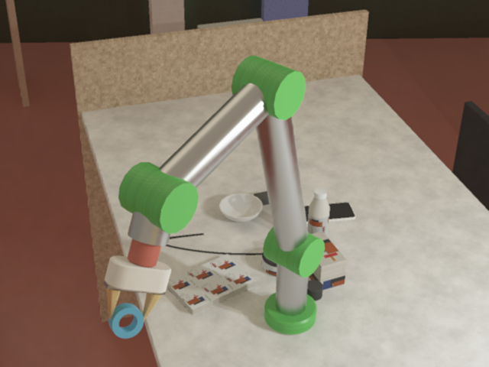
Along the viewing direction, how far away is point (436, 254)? 2.02 meters
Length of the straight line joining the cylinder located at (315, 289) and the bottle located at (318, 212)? 0.20 meters
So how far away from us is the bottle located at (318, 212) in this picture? 1.97 meters
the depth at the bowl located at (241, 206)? 2.17 meters
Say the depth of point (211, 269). 1.94 meters
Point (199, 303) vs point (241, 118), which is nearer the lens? point (241, 118)
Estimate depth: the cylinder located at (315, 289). 1.87 meters
